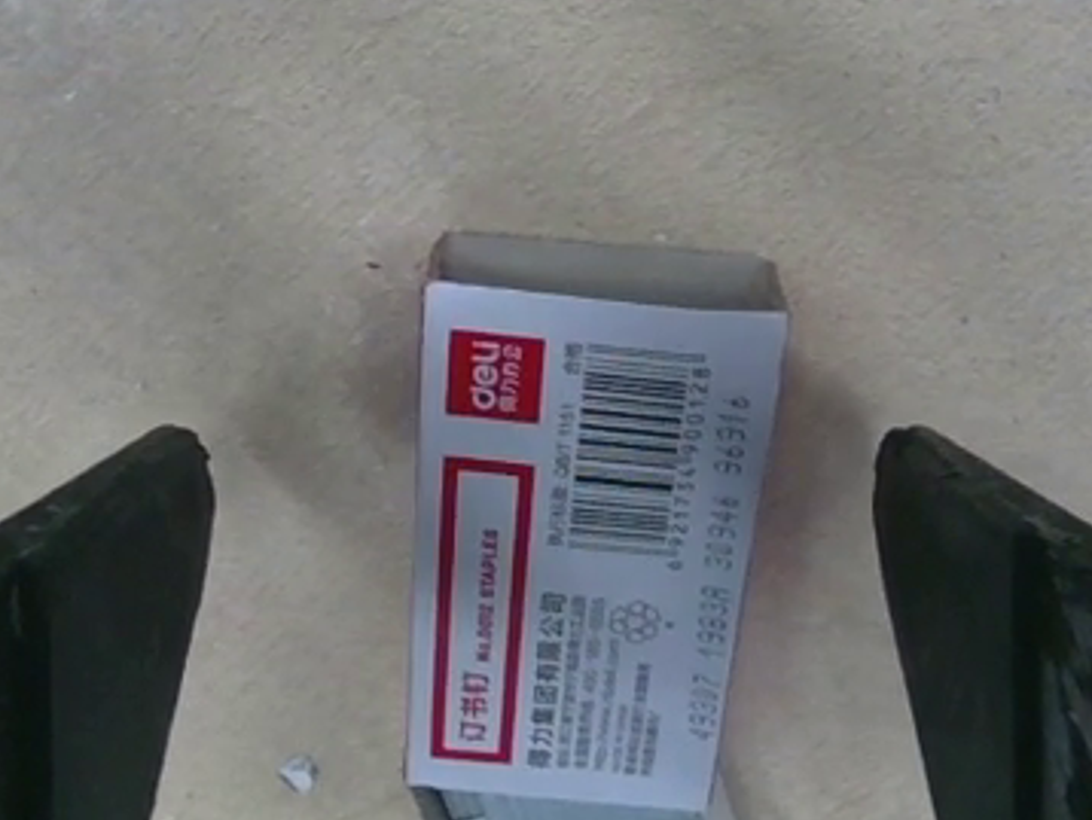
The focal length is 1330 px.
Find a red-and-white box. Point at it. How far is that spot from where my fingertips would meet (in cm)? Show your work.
Where the fingertips would meet: pixel (541, 453), depth ≈ 15.0 cm
Red-and-white box: pixel (599, 342), depth ≈ 13.7 cm
Ahead = object depth − fingertip depth = 13.7 − 15.0 = -1.3 cm
Right of the fingertips ≈ 0.6 cm
Down from the fingertips ≈ -1.3 cm
Distance = √(ahead² + right² + down²) = √((-1.3)² + 0.6² + (-1.3)²) = 1.9 cm
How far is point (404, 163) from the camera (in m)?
0.148
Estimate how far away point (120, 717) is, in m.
0.118
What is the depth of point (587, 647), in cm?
15.3
